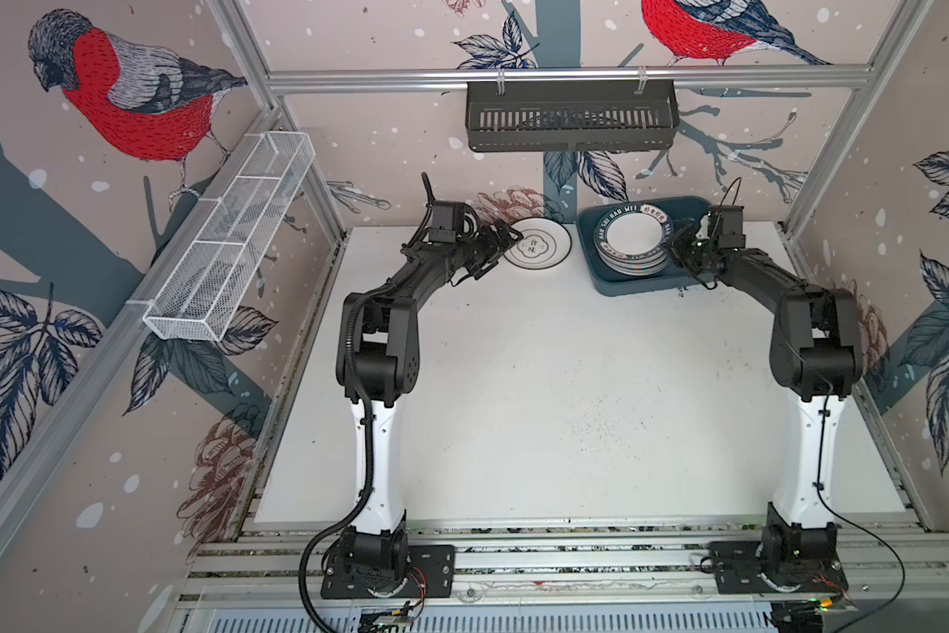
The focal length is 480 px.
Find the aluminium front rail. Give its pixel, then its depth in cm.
(500, 564), 75.6 cm
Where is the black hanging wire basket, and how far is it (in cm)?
(540, 116), 107.5 cm
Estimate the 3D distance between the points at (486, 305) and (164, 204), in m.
0.598
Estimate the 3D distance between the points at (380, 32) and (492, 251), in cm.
46.3
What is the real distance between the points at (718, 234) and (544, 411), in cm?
46.6
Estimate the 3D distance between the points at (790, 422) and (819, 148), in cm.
72.2
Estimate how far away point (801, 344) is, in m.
0.605
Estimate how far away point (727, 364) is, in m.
0.979
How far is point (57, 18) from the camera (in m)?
0.569
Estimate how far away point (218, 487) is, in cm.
82.2
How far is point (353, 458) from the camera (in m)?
0.627
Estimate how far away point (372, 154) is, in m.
1.093
